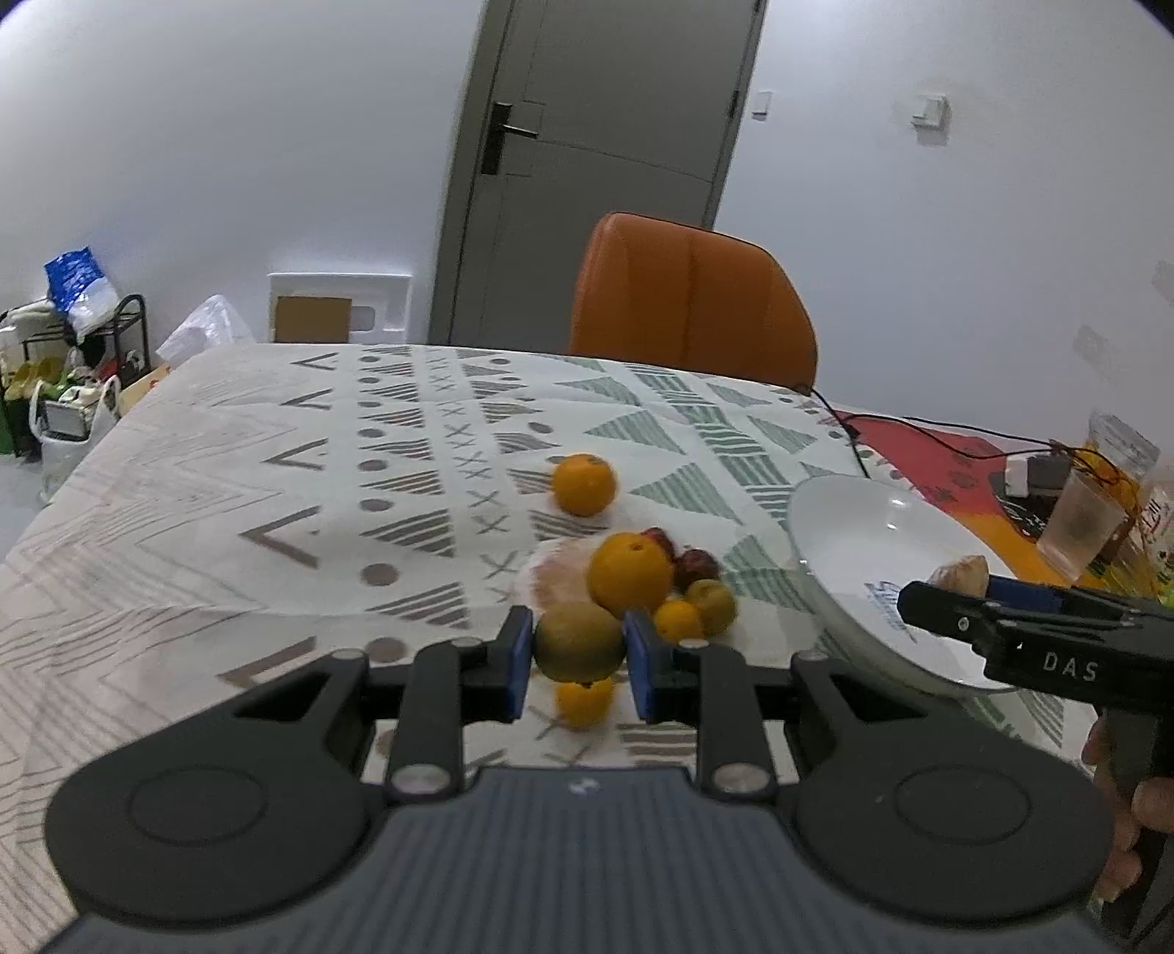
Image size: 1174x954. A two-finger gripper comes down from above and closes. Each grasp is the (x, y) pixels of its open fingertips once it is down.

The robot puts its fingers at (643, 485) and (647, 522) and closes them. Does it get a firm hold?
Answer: No

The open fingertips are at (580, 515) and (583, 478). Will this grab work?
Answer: Yes

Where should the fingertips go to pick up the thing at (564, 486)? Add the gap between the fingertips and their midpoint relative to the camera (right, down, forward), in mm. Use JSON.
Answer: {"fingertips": [[519, 484], [642, 500]], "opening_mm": 76, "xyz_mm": [0, 2, 331]}

